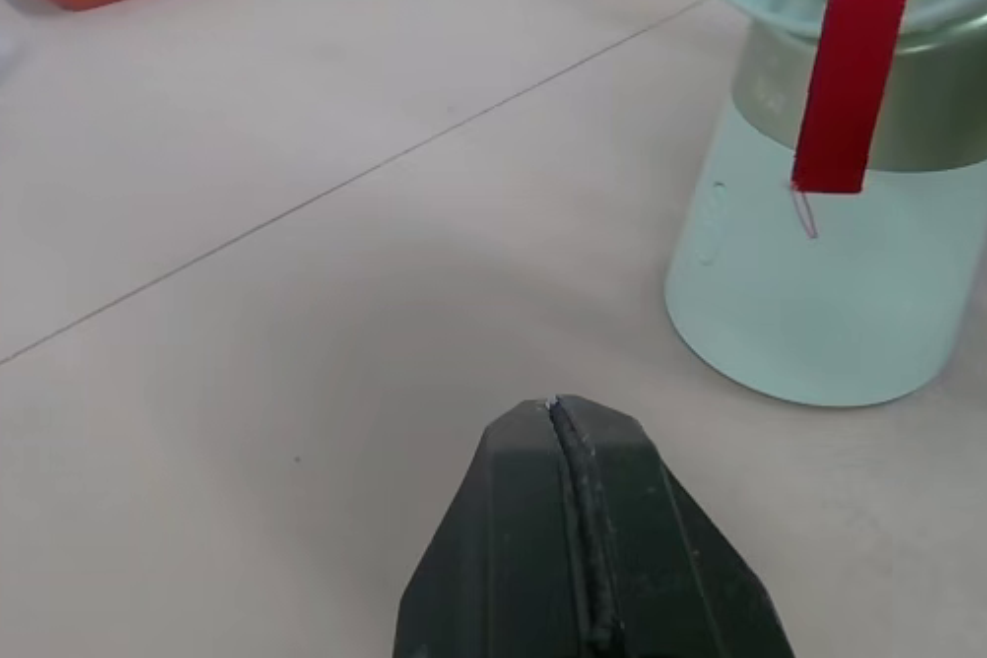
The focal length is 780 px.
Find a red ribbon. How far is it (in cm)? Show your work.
Location: (848, 42)
Opposite edges: (820, 41), (891, 55)
Apparent size = √((891 − 820)² + (55 − 41)²) = 72 px
Physical size ≈ 1.1 cm
Distance = focal length × physical size ÷ apparent size = 780 × 1.1 ÷ 72 = 11.9 cm
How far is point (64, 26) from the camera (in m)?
0.38
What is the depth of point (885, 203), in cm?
16.3
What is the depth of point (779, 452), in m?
0.18
